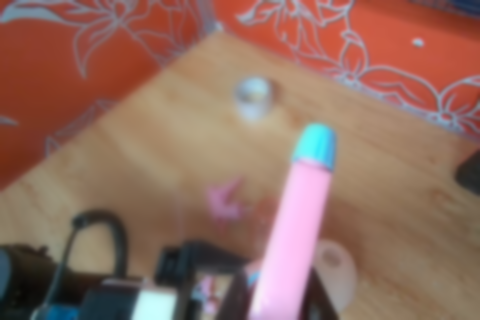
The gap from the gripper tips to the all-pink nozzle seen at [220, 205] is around 37.2 cm.
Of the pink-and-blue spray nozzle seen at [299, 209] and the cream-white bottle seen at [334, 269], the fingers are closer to the pink-and-blue spray nozzle.
